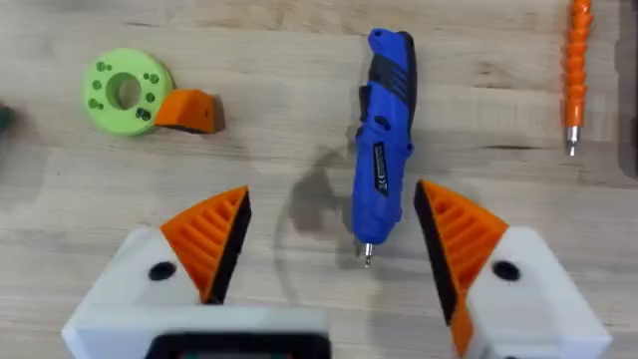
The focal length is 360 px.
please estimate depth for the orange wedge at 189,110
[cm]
It's roughly 32.6 centimeters from the lens.

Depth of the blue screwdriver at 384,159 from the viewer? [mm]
Roughly 336 millimeters.

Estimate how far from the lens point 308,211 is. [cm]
38.5 centimeters or so.

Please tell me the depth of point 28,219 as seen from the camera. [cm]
40.0 centimeters or so.

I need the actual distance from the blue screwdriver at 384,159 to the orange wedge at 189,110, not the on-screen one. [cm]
Roughly 18.1 centimeters in a straight line.

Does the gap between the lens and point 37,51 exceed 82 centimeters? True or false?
false

